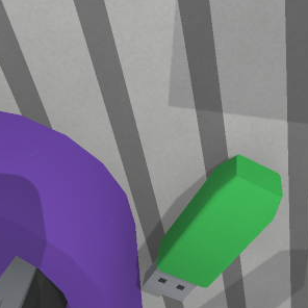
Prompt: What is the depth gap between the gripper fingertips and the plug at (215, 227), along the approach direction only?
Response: Estimated 0.008m.

